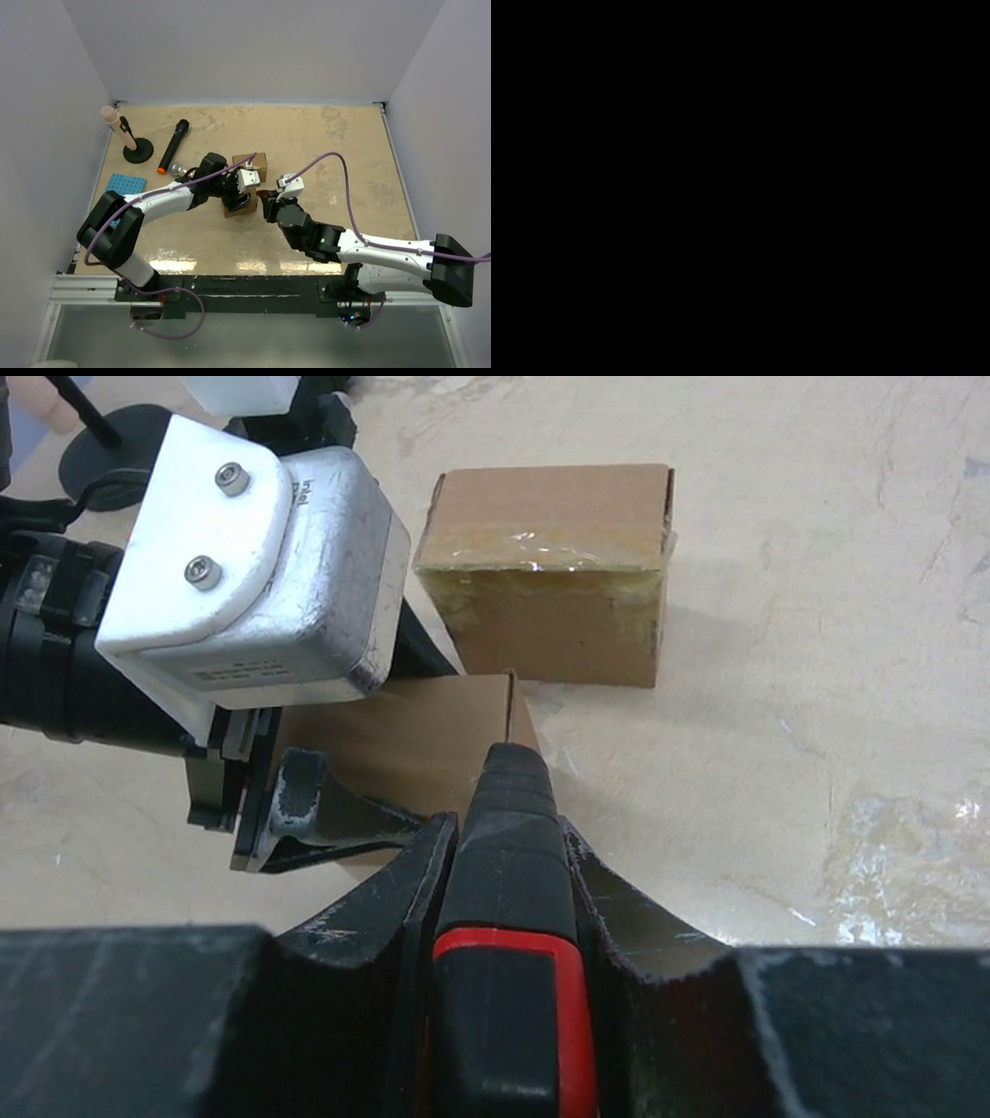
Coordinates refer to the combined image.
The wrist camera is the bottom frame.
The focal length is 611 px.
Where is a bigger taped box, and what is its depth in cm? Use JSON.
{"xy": [549, 593], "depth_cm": 27.9}
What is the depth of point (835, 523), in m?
0.36
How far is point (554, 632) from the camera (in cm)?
31.0
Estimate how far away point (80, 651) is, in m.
0.16
